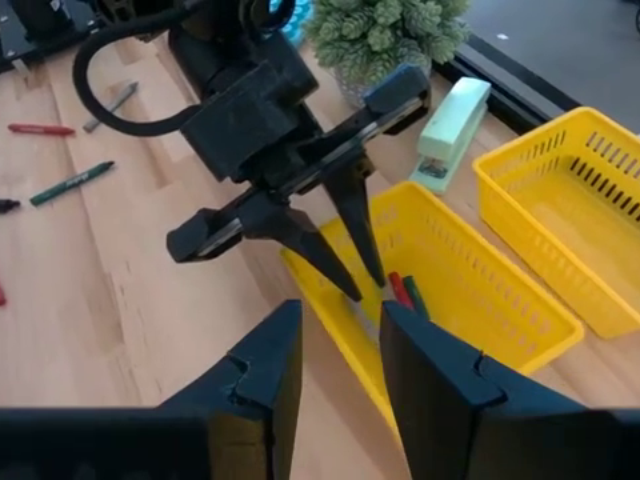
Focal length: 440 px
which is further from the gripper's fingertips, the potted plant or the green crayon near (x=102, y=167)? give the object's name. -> green crayon
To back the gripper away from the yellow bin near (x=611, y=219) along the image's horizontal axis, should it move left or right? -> left
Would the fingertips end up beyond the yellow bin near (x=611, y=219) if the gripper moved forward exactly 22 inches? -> Yes.
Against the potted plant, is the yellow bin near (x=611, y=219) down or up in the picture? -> down
